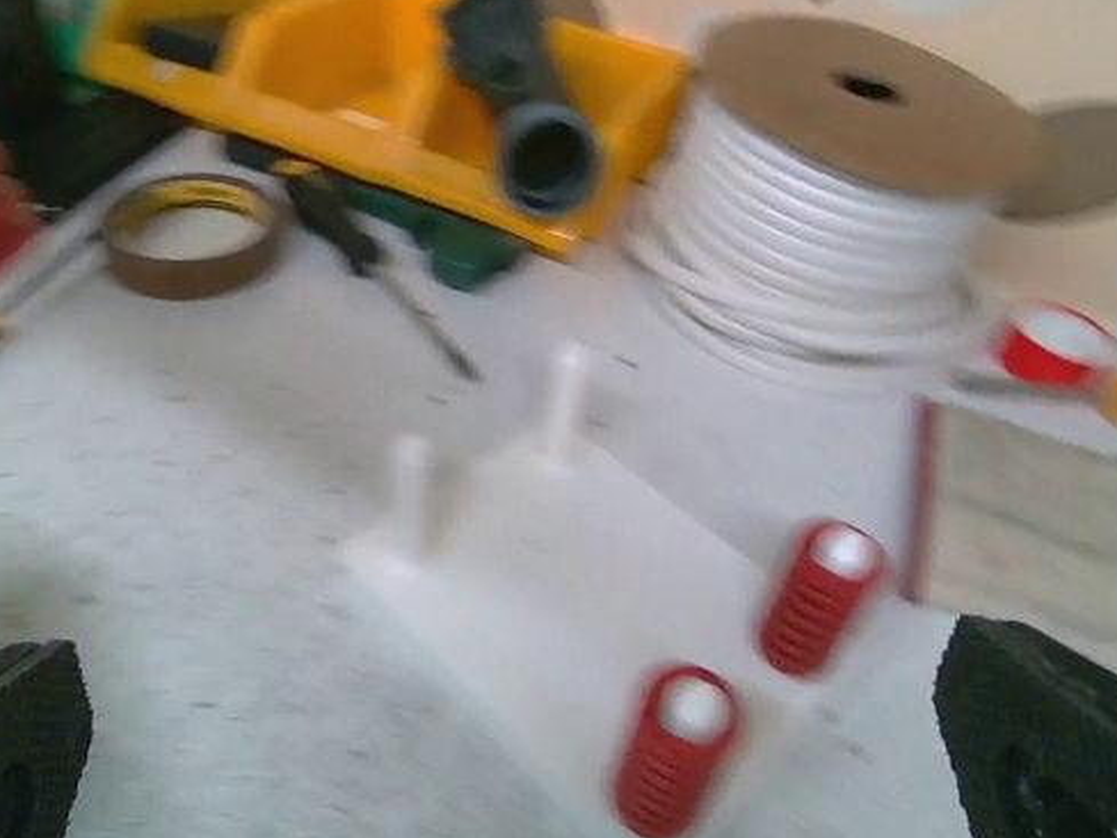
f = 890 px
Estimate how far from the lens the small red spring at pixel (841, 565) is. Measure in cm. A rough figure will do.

28

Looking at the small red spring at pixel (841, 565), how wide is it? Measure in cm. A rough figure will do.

2

